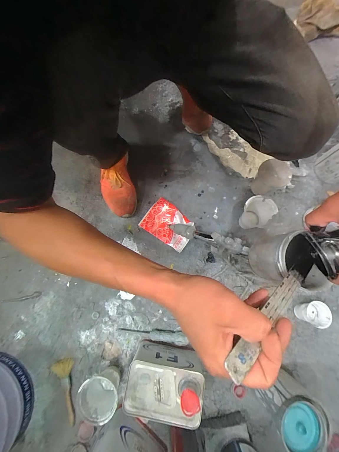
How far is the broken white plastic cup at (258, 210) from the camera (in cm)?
58.8
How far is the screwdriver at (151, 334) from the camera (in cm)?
54.7
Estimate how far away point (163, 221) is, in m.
0.620
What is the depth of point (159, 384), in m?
0.406
